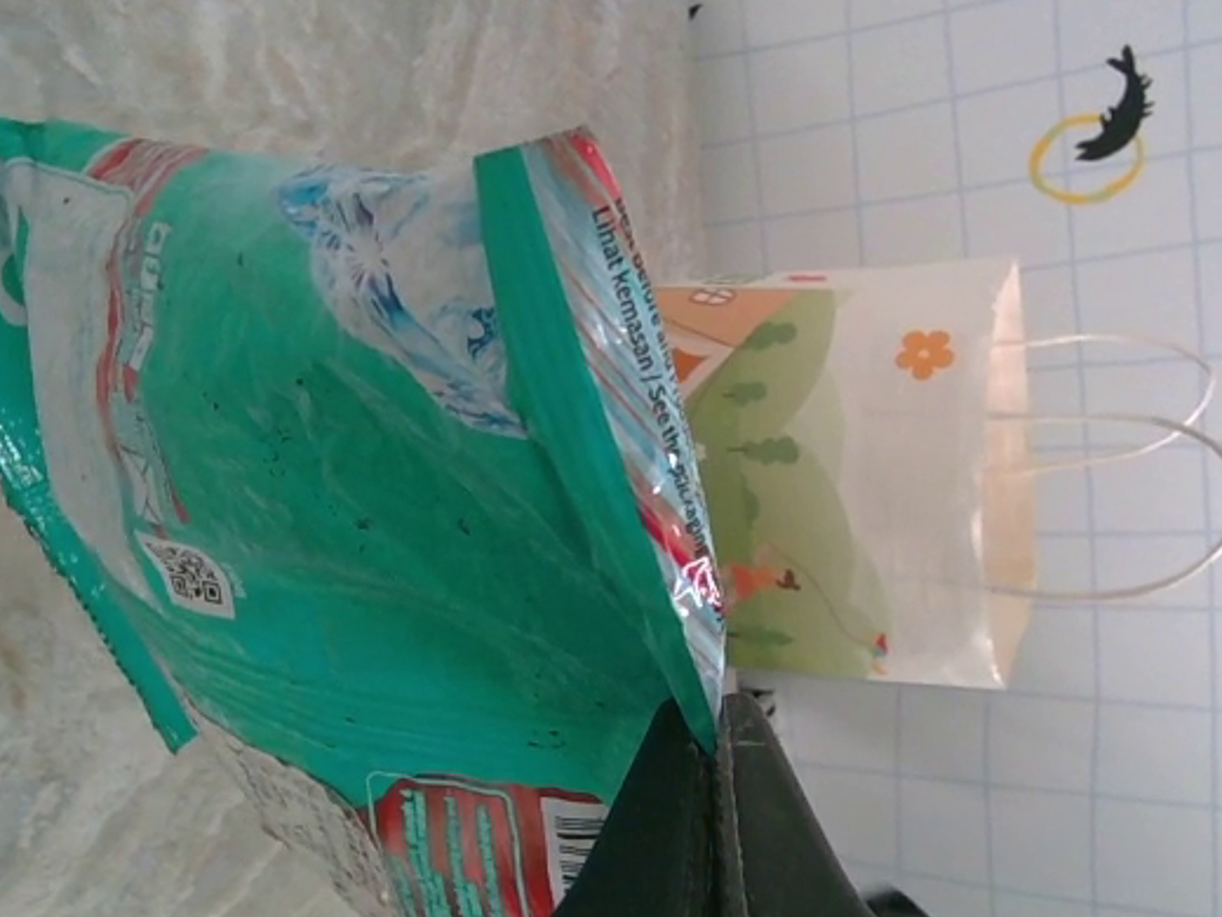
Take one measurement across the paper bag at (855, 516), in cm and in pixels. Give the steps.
True size ~ 19.1 cm
Opposite edges: (839, 271), (866, 677)
Size in the image = sqrt((866 - 839)**2 + (677 - 271)**2) = 407 px
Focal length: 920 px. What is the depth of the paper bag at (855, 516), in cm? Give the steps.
Distance from the camera = focal length * true size / size in the image = 920 * 19.1 / 407 = 43.2 cm
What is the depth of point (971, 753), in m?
0.79
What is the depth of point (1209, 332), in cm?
67.9
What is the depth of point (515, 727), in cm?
11.0
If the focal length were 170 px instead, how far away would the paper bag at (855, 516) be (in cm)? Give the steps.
Distance from the camera = focal length * true size / size in the image = 170 * 19.1 / 407 = 8.0 cm
